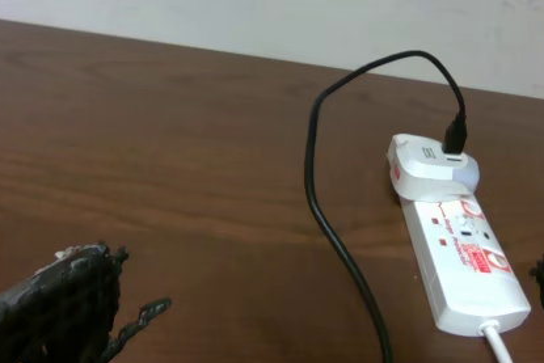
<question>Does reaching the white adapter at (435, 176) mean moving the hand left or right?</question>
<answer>Right.</answer>
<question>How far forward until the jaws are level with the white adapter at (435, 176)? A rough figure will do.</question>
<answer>0.22m.</answer>
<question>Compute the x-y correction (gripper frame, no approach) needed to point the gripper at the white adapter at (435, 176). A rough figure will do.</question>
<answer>Right by 0.09m and down by 0.10m.</answer>
